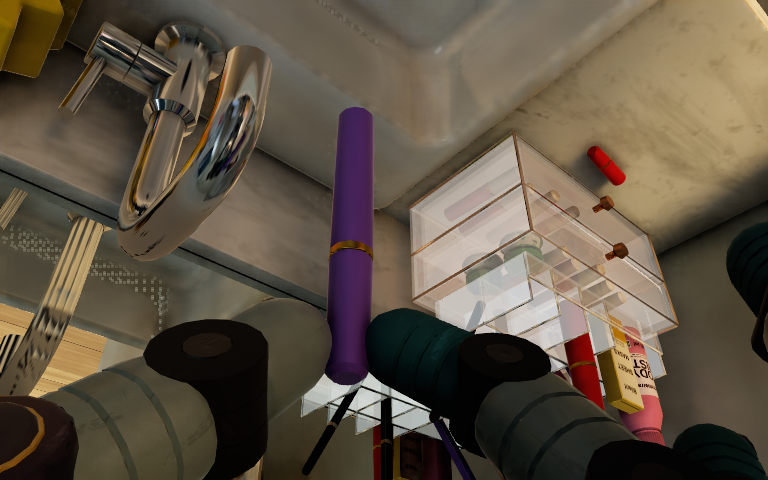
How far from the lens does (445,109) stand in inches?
21.48

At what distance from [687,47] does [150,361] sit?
463 millimetres

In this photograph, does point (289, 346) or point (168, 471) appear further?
point (289, 346)

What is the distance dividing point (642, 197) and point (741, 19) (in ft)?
0.635

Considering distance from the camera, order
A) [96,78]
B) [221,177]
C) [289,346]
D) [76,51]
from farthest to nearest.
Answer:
1. [76,51]
2. [96,78]
3. [221,177]
4. [289,346]

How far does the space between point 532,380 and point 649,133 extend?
0.442m

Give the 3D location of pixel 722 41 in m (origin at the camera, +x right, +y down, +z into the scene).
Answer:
(0.254, -0.149, 0.467)

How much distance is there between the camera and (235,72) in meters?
0.286

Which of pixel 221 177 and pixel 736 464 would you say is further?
pixel 221 177

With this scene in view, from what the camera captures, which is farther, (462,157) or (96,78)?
(462,157)

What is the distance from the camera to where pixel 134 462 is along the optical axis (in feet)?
0.432

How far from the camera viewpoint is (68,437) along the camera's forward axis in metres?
0.123

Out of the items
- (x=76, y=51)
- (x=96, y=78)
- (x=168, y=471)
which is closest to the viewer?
(x=168, y=471)

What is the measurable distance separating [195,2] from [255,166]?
14.4 centimetres

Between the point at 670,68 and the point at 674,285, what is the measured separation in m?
0.256

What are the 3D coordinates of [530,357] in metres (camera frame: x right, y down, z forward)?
(0.041, 0.033, 0.172)

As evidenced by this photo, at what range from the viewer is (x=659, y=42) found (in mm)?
468

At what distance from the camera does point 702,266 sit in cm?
63.4

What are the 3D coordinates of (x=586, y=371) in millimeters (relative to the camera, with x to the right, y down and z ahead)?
(162, 105, 499)

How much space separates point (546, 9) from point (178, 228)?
13.69 inches

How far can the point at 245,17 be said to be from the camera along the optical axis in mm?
446

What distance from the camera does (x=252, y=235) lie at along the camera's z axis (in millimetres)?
489

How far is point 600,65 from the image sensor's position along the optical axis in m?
0.484
